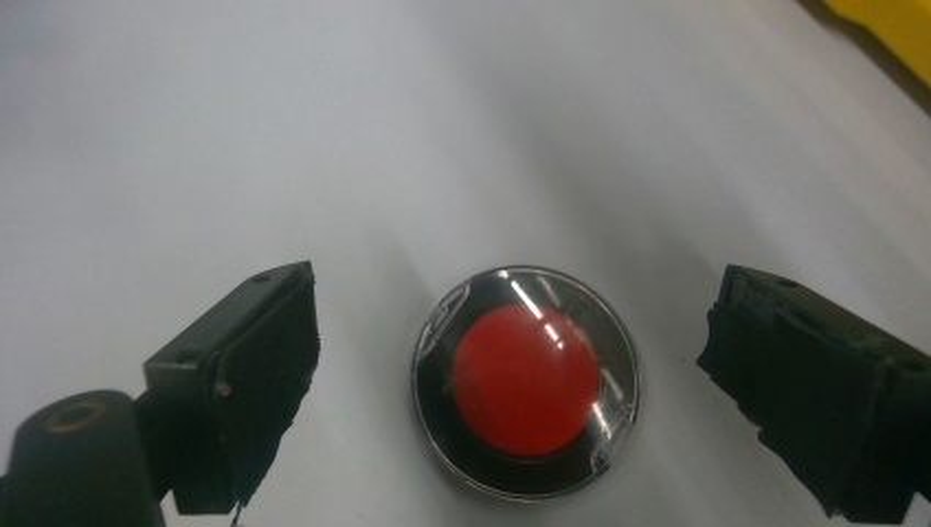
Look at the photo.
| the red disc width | 0.039m. |
